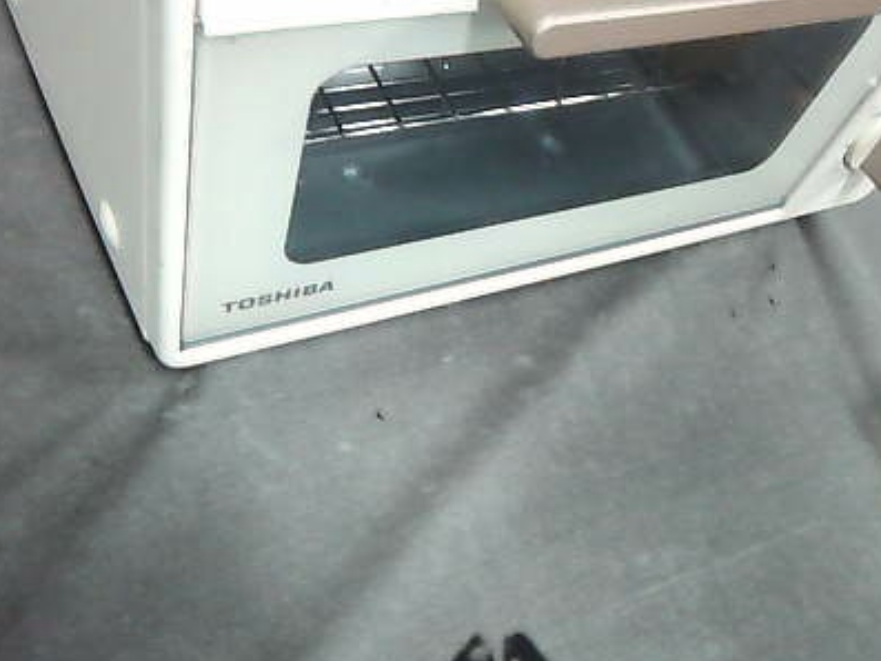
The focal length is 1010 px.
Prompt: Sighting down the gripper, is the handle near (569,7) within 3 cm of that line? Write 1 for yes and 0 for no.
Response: 0

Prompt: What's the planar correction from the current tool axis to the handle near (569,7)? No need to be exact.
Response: 2 cm to the right, 8 cm up.

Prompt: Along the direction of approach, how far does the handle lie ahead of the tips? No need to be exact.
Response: 16 cm.

